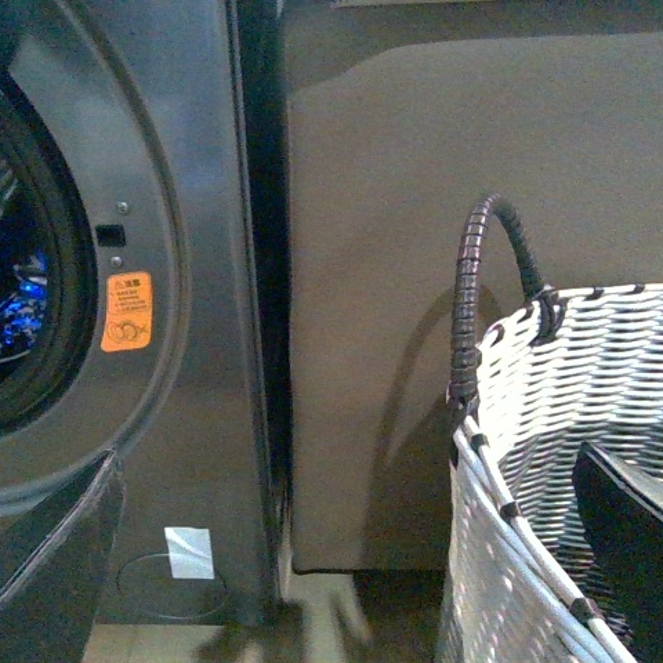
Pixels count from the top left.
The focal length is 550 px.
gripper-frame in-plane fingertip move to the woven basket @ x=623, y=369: 24 cm to the right / 15 cm down.
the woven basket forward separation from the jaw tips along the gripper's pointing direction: 27 cm.
